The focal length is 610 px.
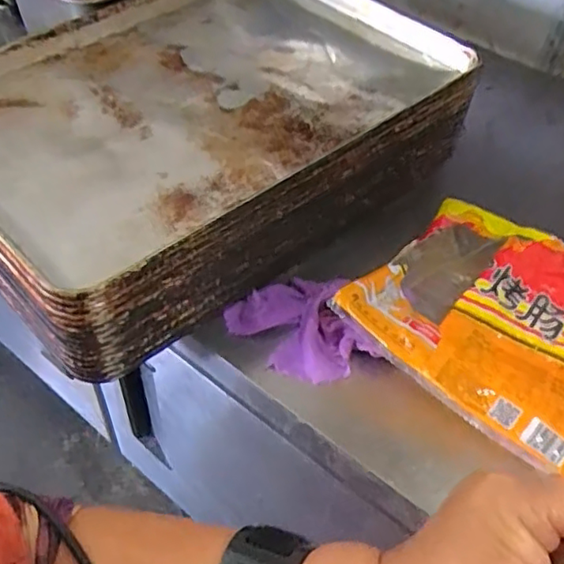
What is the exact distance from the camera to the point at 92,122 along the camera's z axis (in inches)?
27.56

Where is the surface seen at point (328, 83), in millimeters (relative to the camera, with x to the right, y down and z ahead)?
(58, -254, 811)

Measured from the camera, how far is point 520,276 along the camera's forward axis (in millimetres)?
687

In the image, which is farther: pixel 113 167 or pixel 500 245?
pixel 500 245

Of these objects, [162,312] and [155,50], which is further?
[155,50]

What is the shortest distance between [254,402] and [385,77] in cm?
44.3

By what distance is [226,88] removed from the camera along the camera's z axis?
2.510 ft

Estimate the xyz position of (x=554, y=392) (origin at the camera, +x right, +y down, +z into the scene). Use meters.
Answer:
(0.264, 0.107, 0.606)

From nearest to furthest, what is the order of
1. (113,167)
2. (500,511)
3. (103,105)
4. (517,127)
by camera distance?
(500,511) → (113,167) → (103,105) → (517,127)

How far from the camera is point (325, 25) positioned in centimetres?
86.6

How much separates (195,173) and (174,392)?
0.34 metres

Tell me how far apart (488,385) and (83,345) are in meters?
0.38

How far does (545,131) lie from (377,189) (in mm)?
407

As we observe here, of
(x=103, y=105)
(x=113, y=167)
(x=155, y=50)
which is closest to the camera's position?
(x=113, y=167)

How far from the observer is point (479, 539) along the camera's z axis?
9.39 inches

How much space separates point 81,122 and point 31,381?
0.96 meters

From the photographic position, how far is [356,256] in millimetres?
831

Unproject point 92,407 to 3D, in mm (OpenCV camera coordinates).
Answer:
(-388, 258, 1227)

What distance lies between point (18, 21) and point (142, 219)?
67.8 cm

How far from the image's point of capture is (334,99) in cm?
77.8

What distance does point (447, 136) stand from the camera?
0.82 m

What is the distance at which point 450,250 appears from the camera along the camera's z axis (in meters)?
0.77

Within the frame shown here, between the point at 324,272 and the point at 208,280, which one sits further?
the point at 324,272
